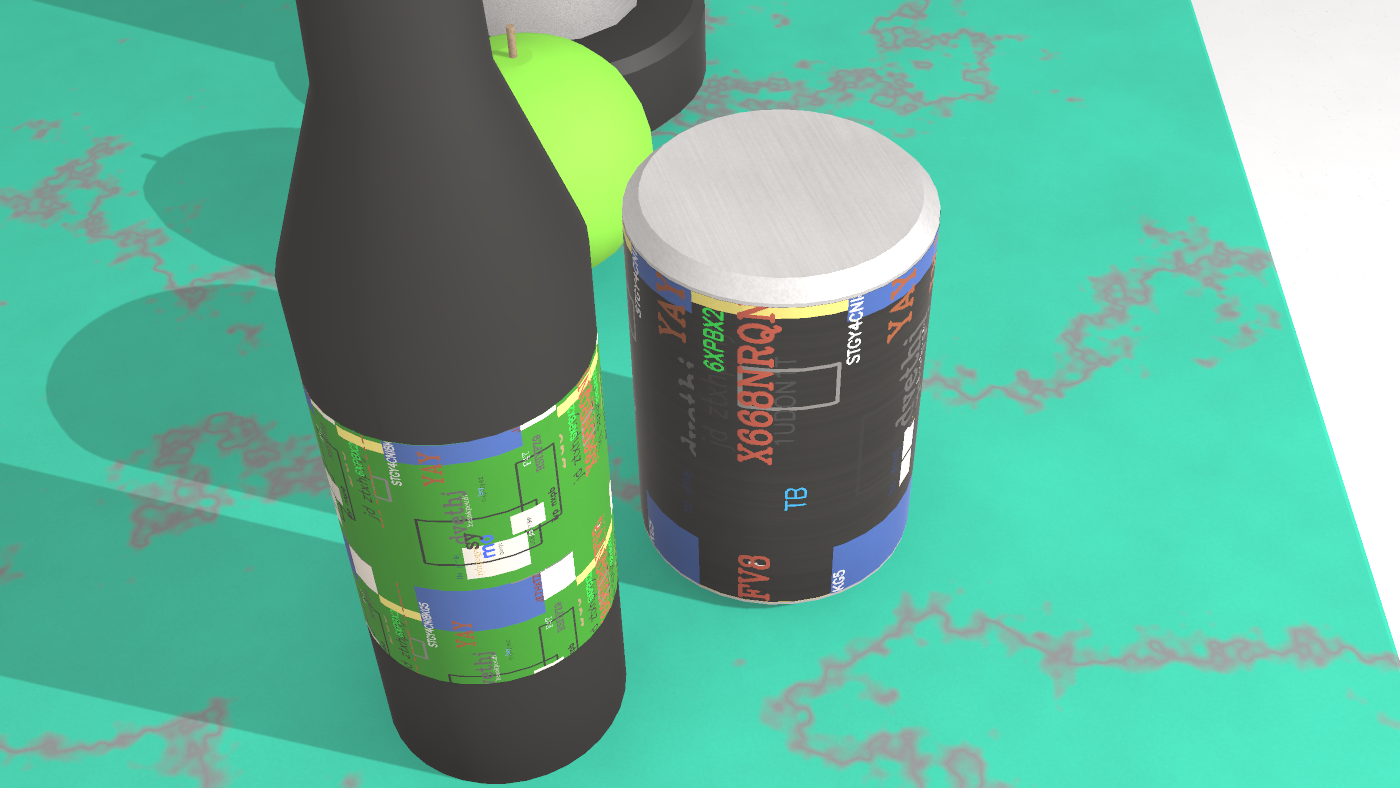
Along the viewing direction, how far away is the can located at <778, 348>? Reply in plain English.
I'd say 34.1 centimeters.
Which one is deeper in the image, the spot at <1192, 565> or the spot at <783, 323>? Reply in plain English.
The spot at <1192, 565> sits farther back.
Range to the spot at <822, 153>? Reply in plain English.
36.6 centimeters or so.
